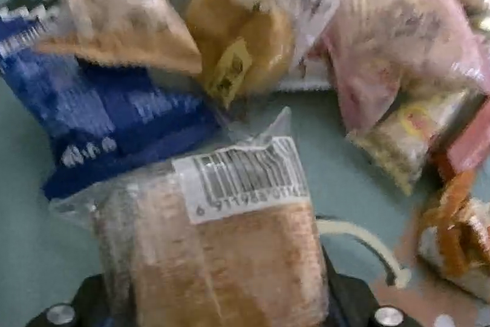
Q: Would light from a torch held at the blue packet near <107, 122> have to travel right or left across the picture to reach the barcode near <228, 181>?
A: right
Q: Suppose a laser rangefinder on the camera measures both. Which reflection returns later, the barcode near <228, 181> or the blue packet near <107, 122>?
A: the blue packet
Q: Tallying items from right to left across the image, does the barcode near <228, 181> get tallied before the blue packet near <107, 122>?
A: yes
